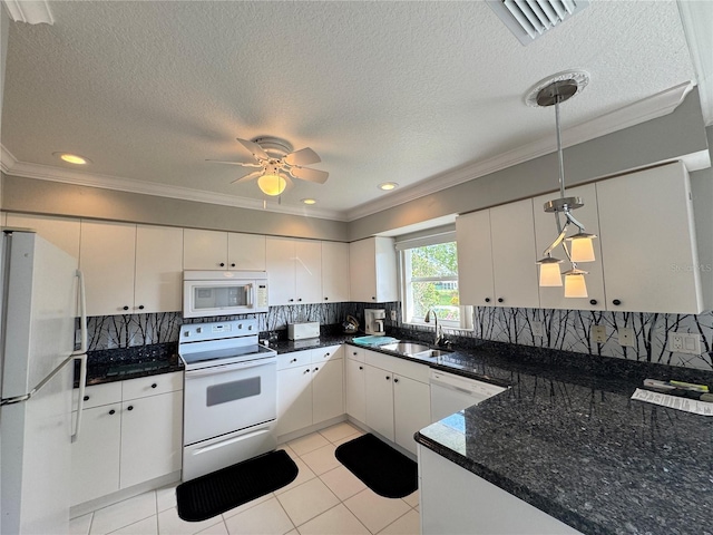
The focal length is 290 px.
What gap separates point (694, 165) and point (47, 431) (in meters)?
3.29

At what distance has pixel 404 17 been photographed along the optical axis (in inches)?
40.6

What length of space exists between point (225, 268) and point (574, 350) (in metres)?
3.04

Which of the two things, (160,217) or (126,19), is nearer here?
(126,19)

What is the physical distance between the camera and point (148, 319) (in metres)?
2.72

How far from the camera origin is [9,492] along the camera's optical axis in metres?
0.87

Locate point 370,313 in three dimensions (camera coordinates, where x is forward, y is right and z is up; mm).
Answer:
(3678, 176, -583)

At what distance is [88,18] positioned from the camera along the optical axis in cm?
101

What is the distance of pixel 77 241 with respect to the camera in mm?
2301

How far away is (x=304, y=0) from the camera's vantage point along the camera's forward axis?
96 centimetres

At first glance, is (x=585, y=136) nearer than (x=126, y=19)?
No

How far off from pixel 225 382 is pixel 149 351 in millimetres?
819

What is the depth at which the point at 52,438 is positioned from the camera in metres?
1.21

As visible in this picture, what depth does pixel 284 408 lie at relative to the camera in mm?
2820

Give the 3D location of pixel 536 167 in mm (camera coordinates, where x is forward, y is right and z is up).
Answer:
(1997, 1232, 683)

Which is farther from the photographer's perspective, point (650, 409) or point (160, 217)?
point (160, 217)

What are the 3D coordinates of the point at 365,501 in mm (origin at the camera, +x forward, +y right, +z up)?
(2064, 67, -1652)

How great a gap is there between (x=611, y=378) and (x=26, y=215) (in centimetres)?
419

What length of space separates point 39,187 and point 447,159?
308 cm

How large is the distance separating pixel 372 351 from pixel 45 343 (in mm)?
2297

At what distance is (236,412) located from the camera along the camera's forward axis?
2.53m

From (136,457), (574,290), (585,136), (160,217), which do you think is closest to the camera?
(574,290)

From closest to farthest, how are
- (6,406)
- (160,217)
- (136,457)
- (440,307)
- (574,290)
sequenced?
(6,406)
(574,290)
(136,457)
(160,217)
(440,307)
